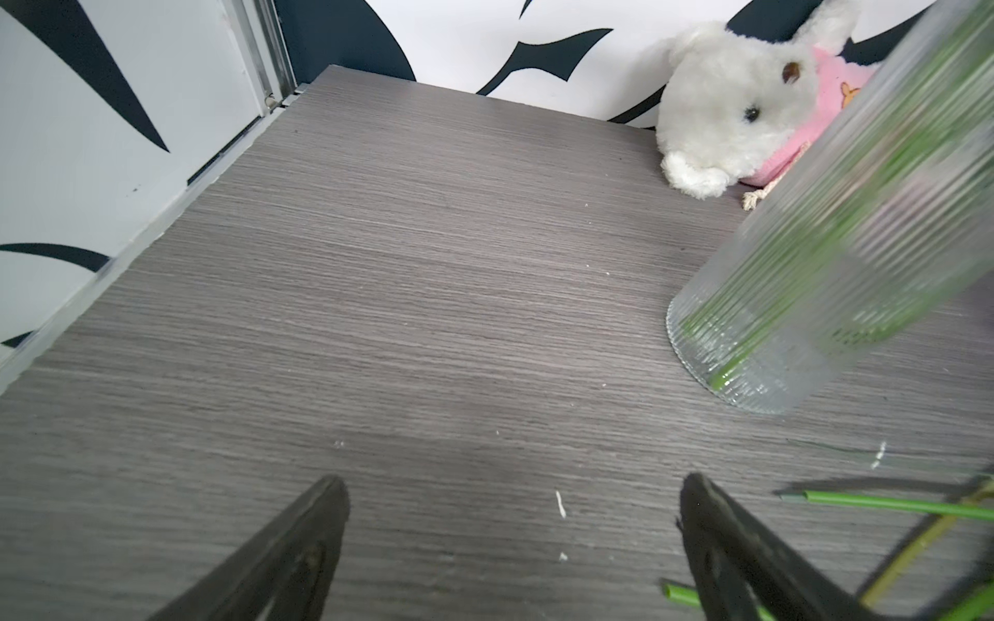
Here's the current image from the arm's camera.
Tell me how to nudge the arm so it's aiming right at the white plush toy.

20.2 cm right, 9.8 cm up

